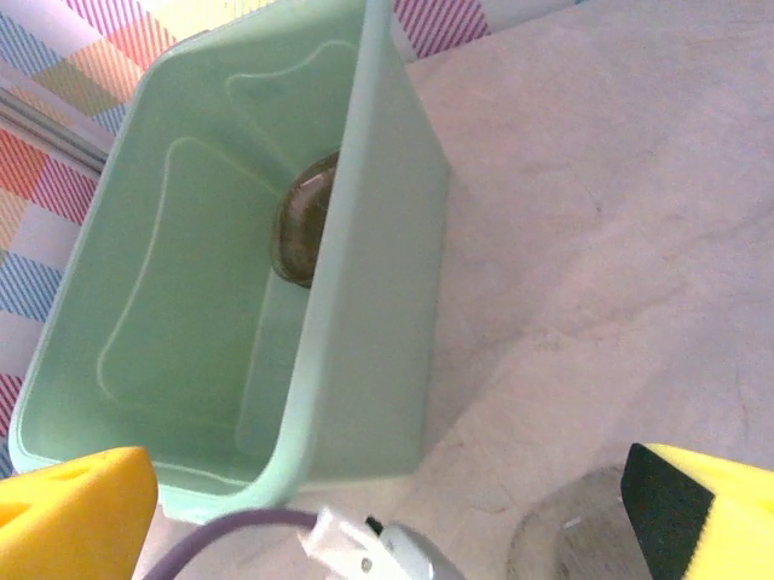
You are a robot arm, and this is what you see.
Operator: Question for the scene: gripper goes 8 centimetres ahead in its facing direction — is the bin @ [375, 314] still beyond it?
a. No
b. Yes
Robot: b.
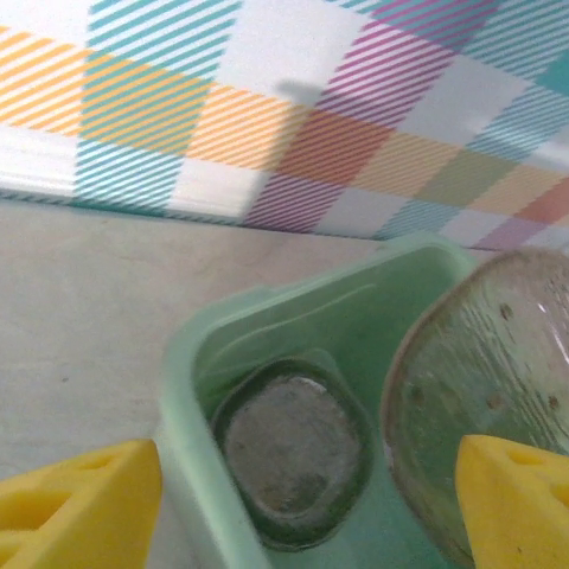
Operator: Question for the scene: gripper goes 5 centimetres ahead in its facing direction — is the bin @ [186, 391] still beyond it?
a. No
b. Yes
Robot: b.
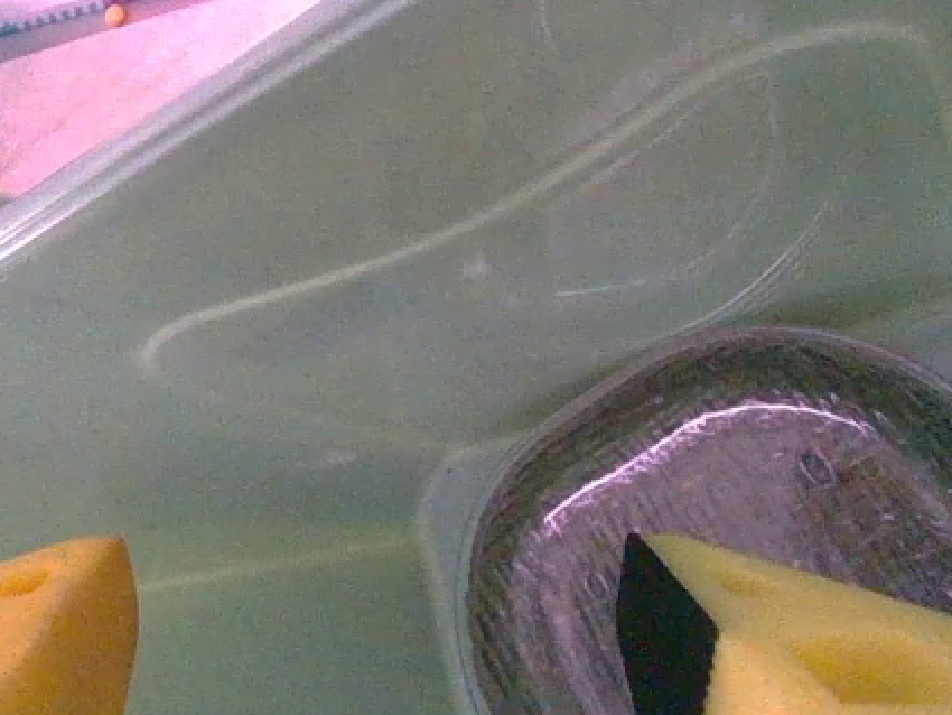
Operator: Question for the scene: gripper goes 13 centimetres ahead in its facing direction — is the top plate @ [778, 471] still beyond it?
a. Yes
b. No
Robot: b.
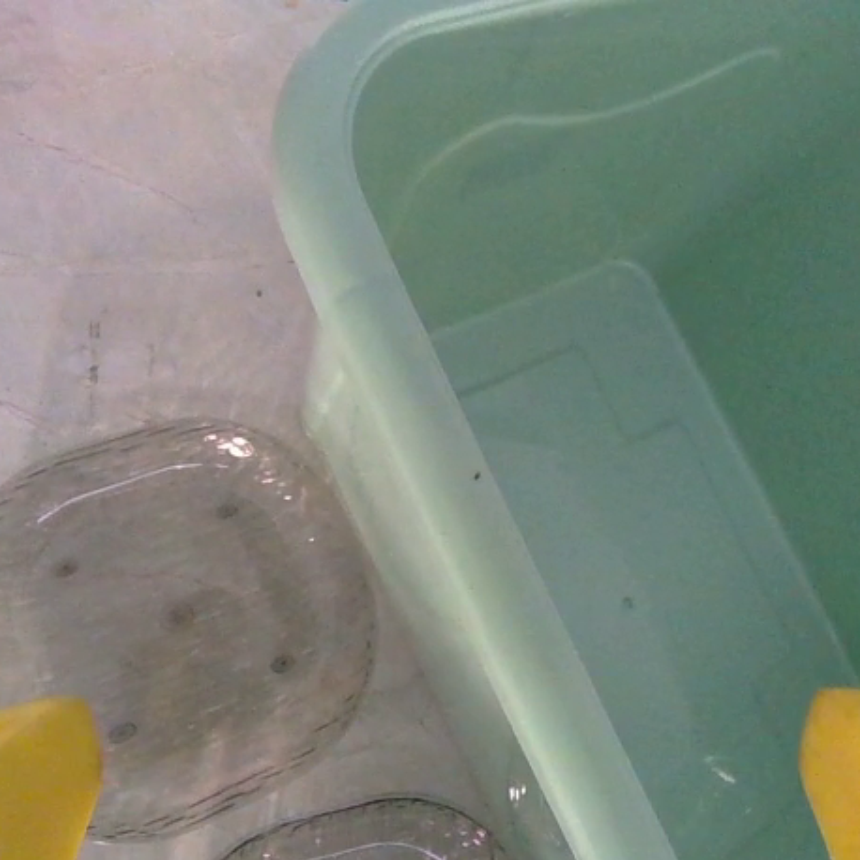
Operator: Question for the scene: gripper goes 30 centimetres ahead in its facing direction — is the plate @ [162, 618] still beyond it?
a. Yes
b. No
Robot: b.
